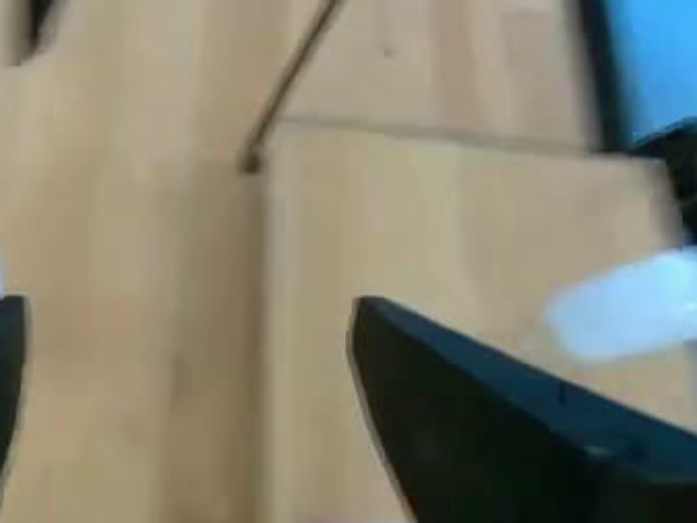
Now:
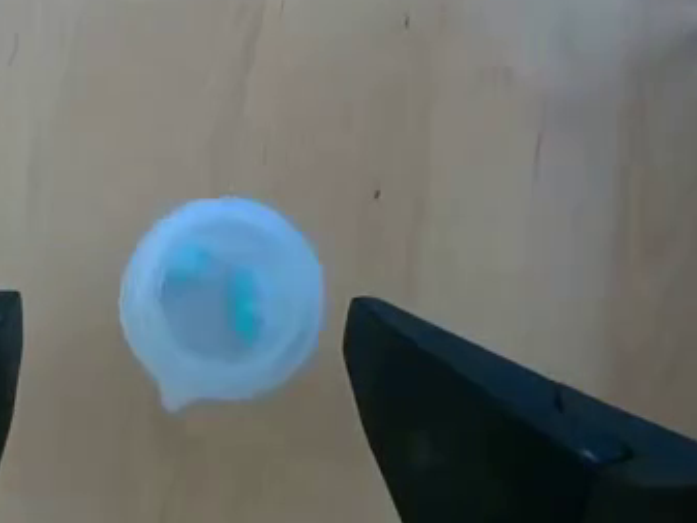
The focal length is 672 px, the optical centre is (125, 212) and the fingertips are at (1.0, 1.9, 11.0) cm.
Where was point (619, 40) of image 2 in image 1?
[186, 166]
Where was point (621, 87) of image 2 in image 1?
[186, 189]
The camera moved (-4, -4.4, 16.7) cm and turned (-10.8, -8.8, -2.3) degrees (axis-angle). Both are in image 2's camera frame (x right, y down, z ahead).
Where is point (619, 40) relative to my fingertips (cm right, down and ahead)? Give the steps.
In image 1: (186, 166)
Lens distortion: small
With the camera's turn undone = (186, 166) rotated by (10.8, 8.8, 2.3) degrees = (301, 37)
Shift in x = 301 − 619 = -318 px
Pixels from centre = 301 − 125 = 176 px
Depth = (focal length × move right − pixels from centre × move ahead) ÷ shift = (672 × (-4) − 176 × 16.7) ÷ (-318) = (-2688 − 2939.2) ÷ (-318) = -5627.2 ÷ (-318) = 17.7 cm
Right of the camera ≈ 13.2 cm
Down from the camera ≈ -4.6 cm
From the fingertips = (right, down, depth) − fingertips = (13.2, -4.6, 17.7) − (1.0, 1.9, 11.0) = (12.2, -6.5, 6.7) cm
Would the fingertips close on that exact spot? no
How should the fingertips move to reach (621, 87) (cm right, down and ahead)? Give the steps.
In image 1: (186, 189)
Lens distortion: small
With the camera's turn undone = (186, 189) rotated by (10.8, 8.8, 2.3) degrees = (299, 62)
Shift in x = 299 − 621 = -322 px
Pixels from centre = 299 − 125 = 174 px
Depth = (focal length × move right − pixels from centre × move ahead) ÷ shift = (672 × (-4) − 174 × 16.7) ÷ (-322) = (-2688 − 2905.8) ÷ (-322) = -5593.8 ÷ (-322) = 17.4 cm
Right of the camera ≈ 13.0 cm
Down from the camera ≈ -3.3 cm
From the fingertips = (right, down, depth) − fingertips = (13.0, -3.3, 17.4) − (1.0, 1.9, 11.0) = (12.0, -5.2, 6.4) cm
Would the fingertips close on that exact spot? no
